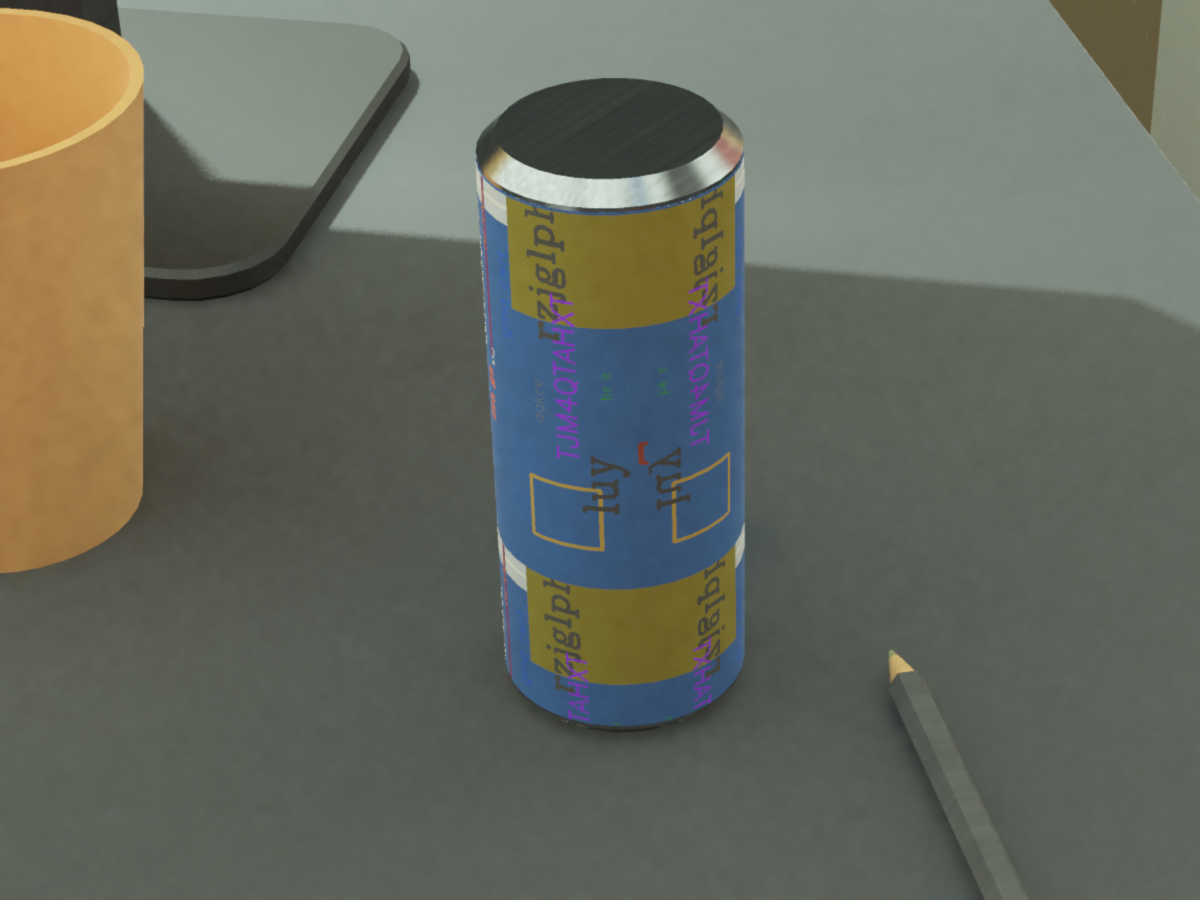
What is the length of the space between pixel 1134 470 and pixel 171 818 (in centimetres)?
25.3

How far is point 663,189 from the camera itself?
51.5 centimetres

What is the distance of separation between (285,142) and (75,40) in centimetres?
17.3

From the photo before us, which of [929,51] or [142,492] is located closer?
[142,492]

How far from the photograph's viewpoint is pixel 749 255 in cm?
76.4

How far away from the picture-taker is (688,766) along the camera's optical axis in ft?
1.891

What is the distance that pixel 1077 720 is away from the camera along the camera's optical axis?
0.586m

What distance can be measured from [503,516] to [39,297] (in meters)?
0.118

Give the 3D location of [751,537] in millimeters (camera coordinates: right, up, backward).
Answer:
(36, -21, -647)

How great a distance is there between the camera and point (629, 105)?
540 mm

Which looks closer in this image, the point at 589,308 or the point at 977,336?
the point at 589,308

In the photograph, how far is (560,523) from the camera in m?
0.555

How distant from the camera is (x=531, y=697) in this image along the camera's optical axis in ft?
1.931

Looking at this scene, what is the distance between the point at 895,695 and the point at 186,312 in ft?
0.838

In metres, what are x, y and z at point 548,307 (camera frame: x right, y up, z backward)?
(-0.010, 0.028, -0.528)

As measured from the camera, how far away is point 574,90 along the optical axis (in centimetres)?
54.7

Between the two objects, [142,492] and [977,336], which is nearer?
[142,492]
